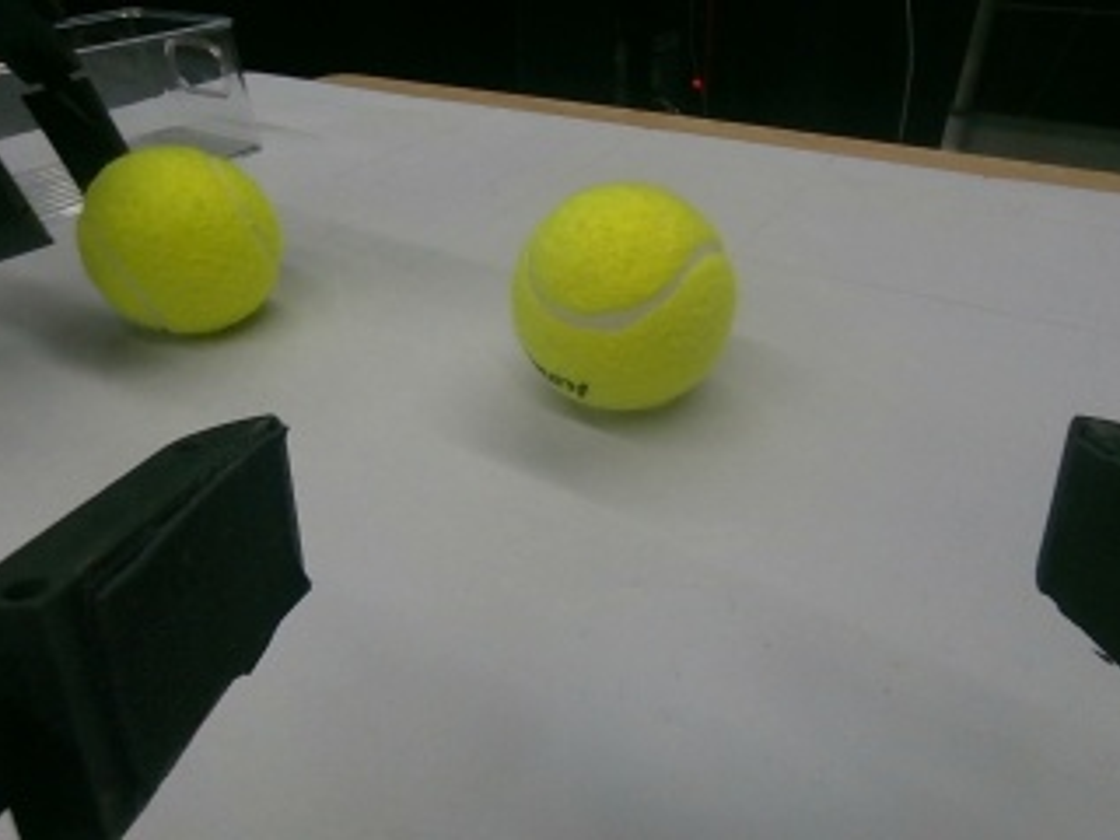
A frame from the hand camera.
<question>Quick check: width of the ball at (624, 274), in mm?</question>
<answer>61 mm.</answer>
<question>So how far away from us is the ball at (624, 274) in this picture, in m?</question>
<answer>0.197 m.</answer>
